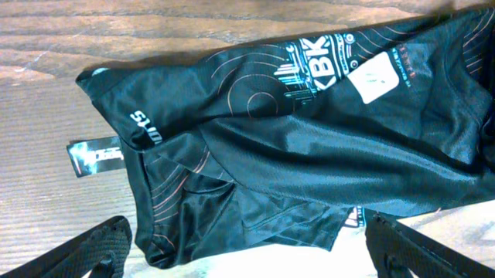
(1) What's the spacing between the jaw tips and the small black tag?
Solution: 0.182 m from the fingertips.
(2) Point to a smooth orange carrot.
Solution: I can't answer that: there isn't a smooth orange carrot in the photo.
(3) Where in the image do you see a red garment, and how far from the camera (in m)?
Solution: I don't see the red garment anywhere in the frame.
